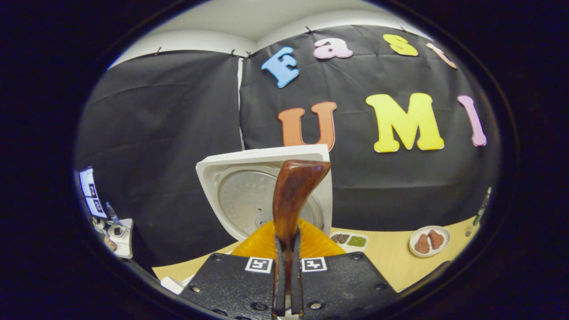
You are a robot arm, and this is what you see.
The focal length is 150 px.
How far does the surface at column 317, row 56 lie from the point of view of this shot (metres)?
0.555
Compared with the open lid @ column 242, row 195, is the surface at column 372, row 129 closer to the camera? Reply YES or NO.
NO.
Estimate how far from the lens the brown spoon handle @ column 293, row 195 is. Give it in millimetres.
90
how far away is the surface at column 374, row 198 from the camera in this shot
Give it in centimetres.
52.2
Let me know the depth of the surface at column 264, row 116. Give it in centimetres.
78.0
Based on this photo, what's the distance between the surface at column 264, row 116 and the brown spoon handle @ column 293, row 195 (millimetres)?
776
